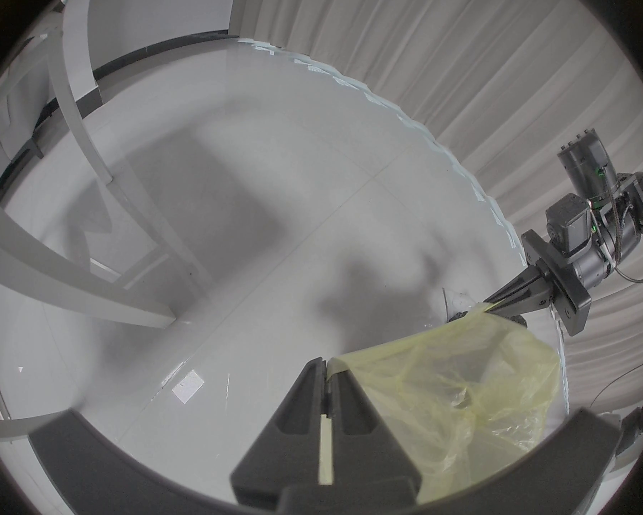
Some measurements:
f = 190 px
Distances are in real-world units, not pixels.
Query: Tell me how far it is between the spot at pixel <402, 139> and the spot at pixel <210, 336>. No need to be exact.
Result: 0.93 metres
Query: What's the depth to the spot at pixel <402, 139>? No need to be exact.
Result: 0.69 metres
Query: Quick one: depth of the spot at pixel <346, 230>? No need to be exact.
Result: 0.39 metres
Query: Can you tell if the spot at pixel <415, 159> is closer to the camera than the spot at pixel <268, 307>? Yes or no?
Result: no
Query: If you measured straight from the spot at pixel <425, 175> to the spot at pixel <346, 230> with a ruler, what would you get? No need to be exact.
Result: 0.48 metres
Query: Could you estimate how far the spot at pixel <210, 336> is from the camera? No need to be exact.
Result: 0.24 metres
